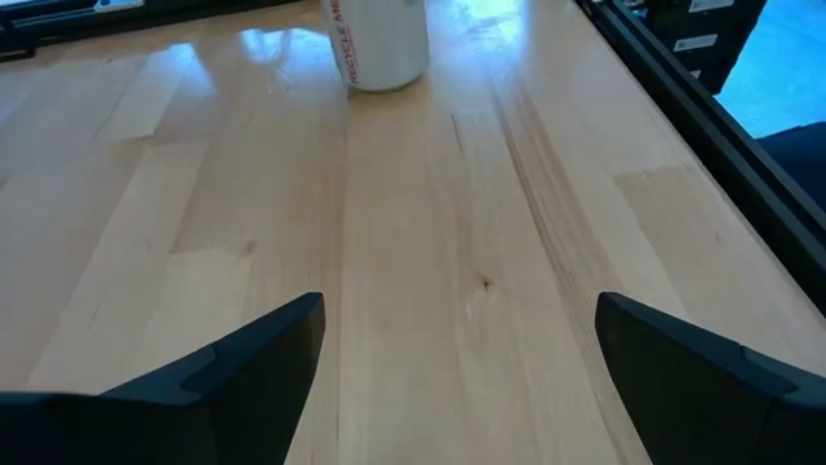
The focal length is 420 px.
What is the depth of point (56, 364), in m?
0.184
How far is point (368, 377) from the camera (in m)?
0.163
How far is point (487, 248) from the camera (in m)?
0.194
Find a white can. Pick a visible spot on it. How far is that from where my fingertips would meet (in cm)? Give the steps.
Where the fingertips would meet: pixel (455, 309), depth ≈ 11.0 cm
White can: pixel (382, 45), depth ≈ 26.2 cm
Forward = object depth − fingertip depth = 26.2 − 11.0 = 15.2 cm
Right of the fingertips ≈ -3.2 cm
Down from the fingertips ≈ -13.9 cm
Distance = √(forward² + right² + down²) = √(15.2² + (-3.2)² + (-13.9)²) = 20.8 cm
